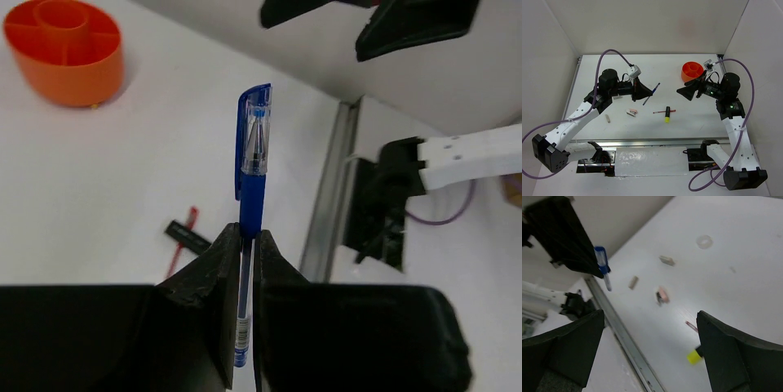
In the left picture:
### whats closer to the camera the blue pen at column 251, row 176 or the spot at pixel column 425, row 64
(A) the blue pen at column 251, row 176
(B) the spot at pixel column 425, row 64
A

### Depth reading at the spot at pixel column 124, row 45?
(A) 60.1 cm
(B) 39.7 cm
A

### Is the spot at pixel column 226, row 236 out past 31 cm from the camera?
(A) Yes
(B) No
B

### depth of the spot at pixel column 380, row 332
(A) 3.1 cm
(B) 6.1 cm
A

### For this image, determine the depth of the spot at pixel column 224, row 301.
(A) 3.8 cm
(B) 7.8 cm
B

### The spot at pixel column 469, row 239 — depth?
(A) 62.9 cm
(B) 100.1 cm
A

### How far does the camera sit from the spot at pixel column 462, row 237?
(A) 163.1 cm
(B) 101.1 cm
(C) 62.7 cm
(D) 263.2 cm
C

